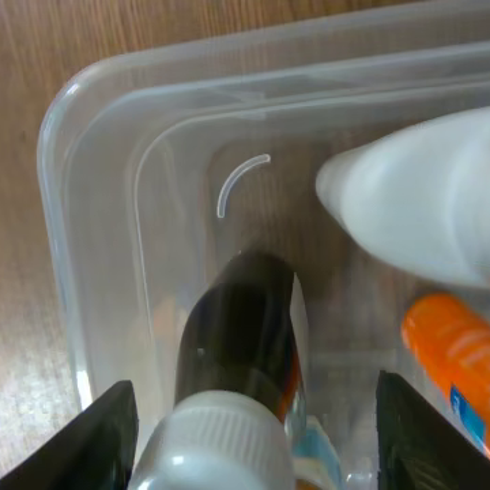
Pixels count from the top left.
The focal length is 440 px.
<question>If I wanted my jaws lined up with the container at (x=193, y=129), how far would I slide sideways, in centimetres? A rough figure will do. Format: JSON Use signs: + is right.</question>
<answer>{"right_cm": -2}</answer>
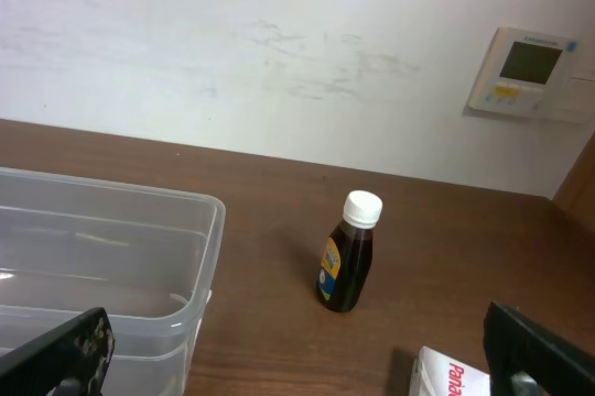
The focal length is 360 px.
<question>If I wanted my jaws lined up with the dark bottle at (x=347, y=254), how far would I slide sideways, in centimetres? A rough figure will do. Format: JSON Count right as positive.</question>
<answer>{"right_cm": 5}</answer>
